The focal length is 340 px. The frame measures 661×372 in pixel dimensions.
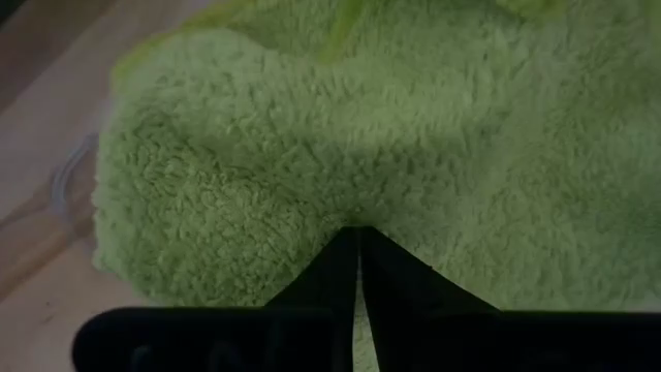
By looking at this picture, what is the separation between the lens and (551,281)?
0.12 meters

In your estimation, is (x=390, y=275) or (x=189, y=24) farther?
(x=189, y=24)

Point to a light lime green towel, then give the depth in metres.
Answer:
(309, 155), 0.102 metres

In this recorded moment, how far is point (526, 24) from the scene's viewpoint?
95 millimetres

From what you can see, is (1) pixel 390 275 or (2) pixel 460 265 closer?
(1) pixel 390 275

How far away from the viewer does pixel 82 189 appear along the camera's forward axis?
12.1 cm

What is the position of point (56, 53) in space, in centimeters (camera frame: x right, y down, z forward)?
(-8.7, -4.3, 10.4)

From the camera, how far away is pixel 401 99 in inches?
3.95

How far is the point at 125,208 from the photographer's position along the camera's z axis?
0.11 metres

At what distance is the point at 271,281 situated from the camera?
11.2 centimetres

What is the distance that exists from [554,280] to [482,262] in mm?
28

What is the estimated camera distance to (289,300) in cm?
6.1

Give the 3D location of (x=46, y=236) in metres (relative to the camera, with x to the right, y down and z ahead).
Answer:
(-0.111, 0.018, 0.128)

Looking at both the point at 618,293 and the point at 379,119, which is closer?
the point at 379,119

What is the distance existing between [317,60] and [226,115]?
0.103ft

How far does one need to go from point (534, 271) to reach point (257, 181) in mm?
102

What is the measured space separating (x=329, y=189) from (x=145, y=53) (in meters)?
0.07

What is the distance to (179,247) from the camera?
11.0 cm
